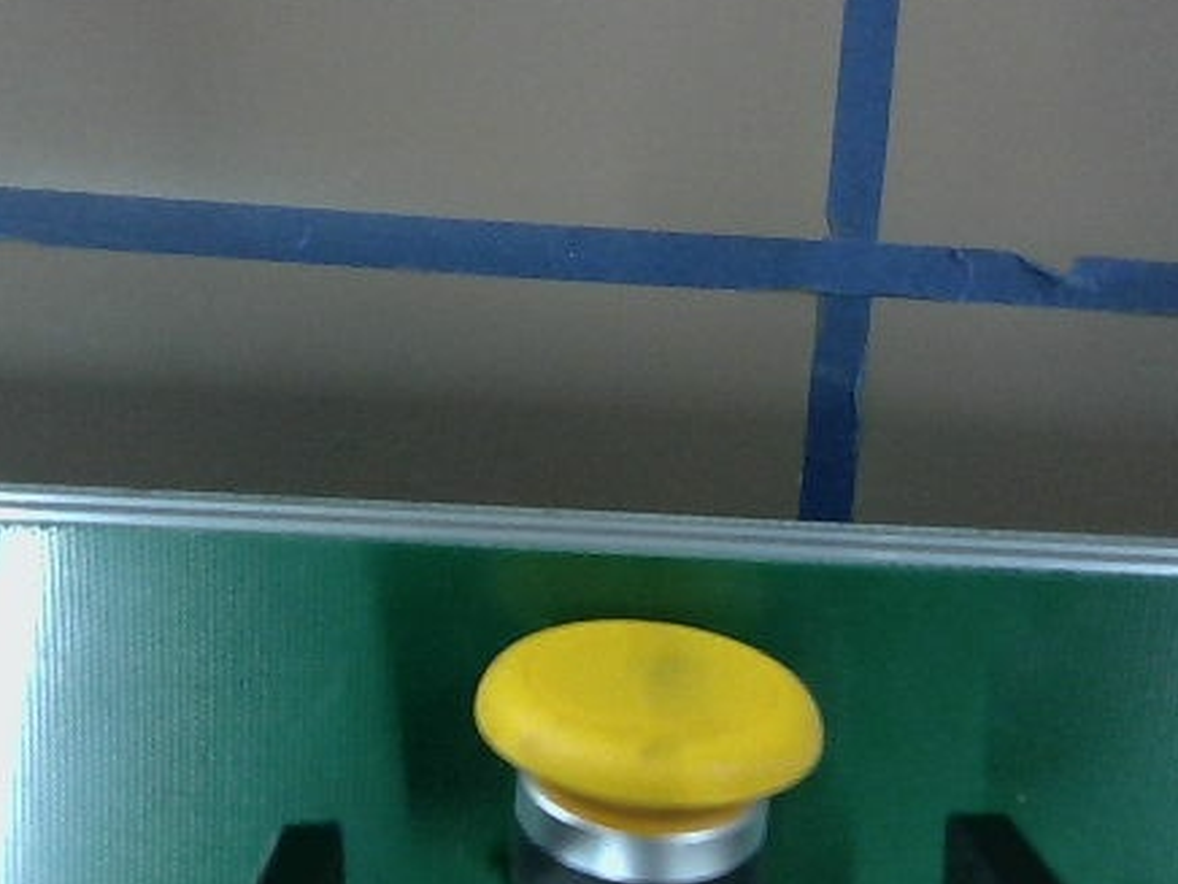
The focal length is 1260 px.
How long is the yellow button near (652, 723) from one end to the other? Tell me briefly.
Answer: around 4.1 cm
